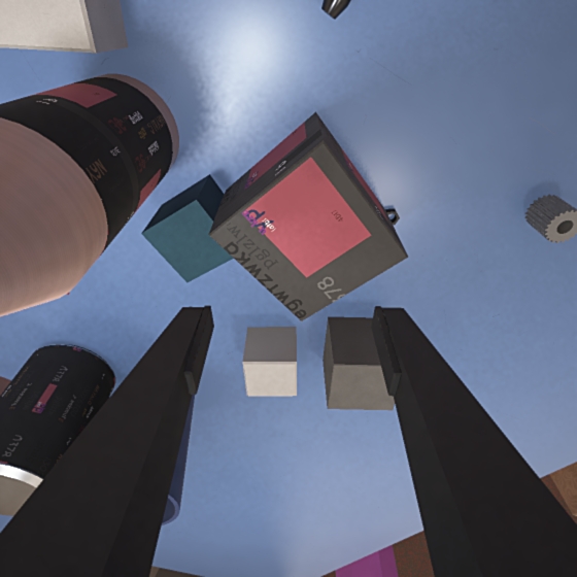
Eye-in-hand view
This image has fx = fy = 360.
Quick check: fingertips to the box near (307,223), along the approach axis, how far in centimeters?
Answer: Estimated 6.7 centimetres.
How much space is there between your fingertips and the can in centimeters?
Answer: Around 23.7 centimetres, I'd say.
What is the distance between the camera and pixel (286,8) in centimeters?
Answer: I'd say 17.5 centimetres.
